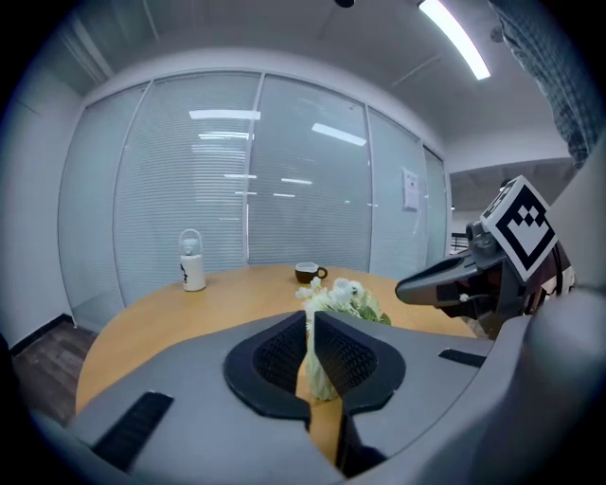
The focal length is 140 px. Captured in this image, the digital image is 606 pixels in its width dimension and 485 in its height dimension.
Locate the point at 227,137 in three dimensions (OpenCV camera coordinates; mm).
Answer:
(-538, -706, 775)

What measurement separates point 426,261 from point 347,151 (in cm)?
179.3

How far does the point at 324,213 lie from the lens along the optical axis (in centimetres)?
106.5

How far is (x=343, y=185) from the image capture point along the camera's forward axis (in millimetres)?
1100

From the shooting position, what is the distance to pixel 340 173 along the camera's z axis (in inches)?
42.61

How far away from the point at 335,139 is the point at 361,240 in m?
0.89

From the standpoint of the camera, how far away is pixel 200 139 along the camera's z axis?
0.71 m

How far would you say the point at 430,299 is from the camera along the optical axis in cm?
13.0

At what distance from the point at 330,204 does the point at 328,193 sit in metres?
0.08

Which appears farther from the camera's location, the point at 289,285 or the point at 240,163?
the point at 240,163

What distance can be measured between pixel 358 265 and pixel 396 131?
1.66m

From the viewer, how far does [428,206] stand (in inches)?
61.95

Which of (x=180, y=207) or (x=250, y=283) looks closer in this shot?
(x=250, y=283)

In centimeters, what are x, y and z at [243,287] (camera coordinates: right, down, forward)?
(-23.9, 17.6, 50.3)

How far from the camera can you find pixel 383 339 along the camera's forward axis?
6.3 centimetres

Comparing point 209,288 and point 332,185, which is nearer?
point 209,288

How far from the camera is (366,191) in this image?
1188 millimetres
